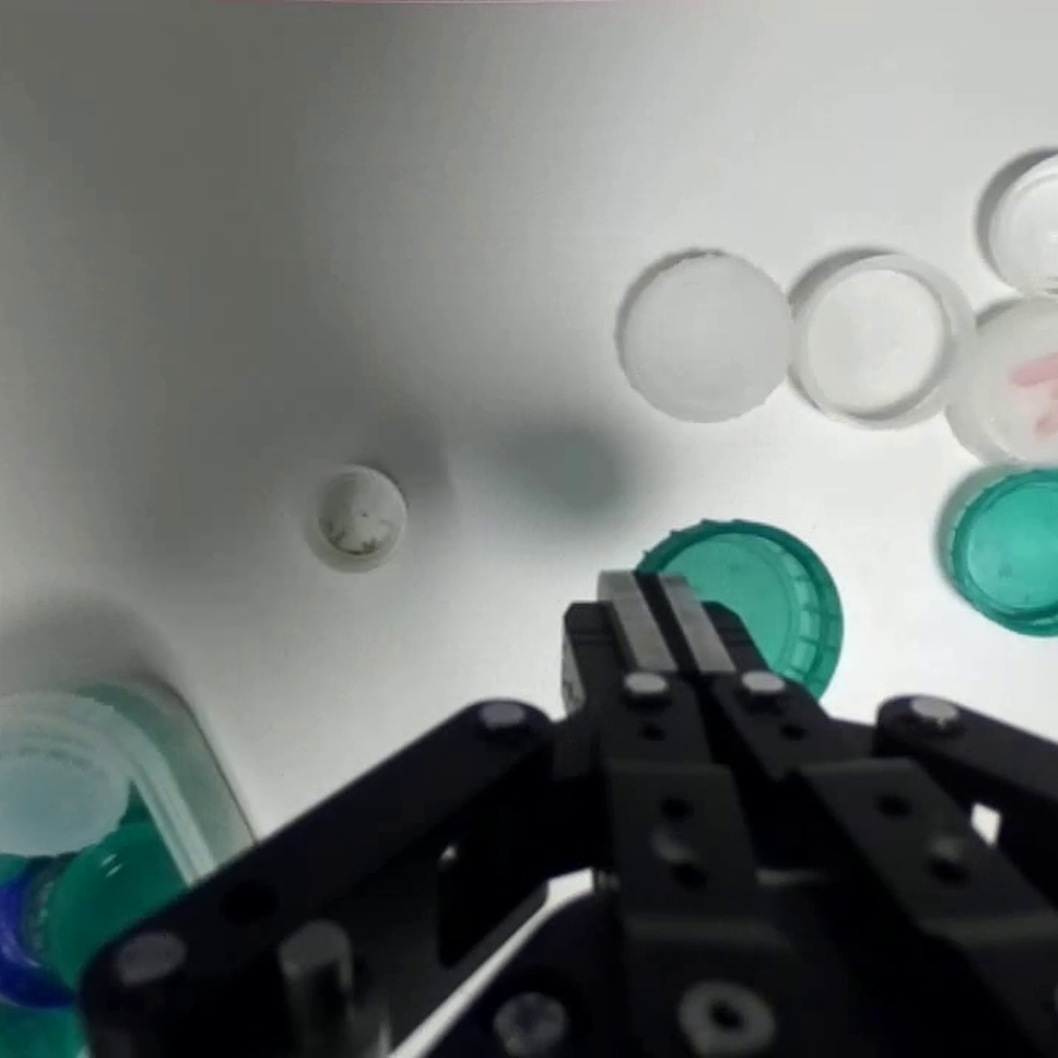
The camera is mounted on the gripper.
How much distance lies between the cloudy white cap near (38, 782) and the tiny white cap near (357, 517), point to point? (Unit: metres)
0.096
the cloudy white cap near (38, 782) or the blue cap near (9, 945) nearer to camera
cloudy white cap
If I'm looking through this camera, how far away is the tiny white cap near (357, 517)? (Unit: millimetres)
259
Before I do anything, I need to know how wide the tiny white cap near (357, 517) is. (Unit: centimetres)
2.5
